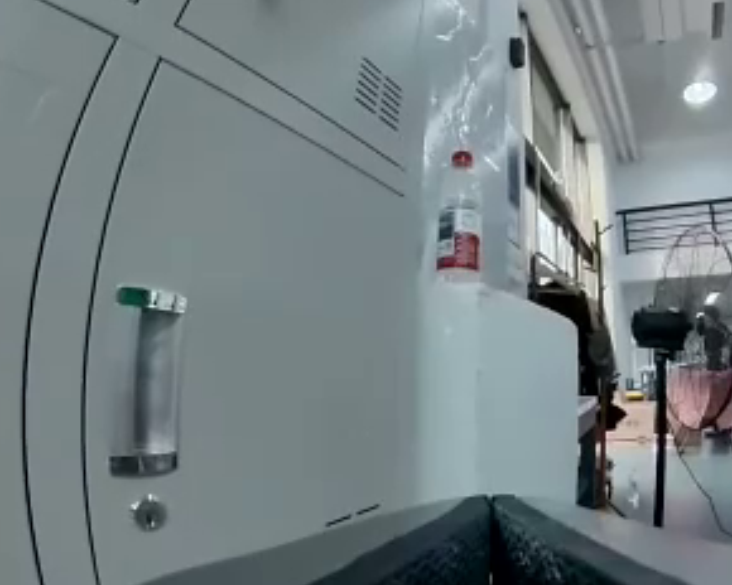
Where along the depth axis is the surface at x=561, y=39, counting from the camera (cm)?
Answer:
347.7cm
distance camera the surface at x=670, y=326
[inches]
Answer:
42.2in
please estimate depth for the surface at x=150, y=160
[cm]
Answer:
23.3cm
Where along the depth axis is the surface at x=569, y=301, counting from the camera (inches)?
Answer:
71.8in
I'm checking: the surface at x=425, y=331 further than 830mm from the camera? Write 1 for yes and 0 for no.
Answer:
0
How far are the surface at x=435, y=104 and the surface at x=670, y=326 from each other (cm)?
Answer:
114.6cm
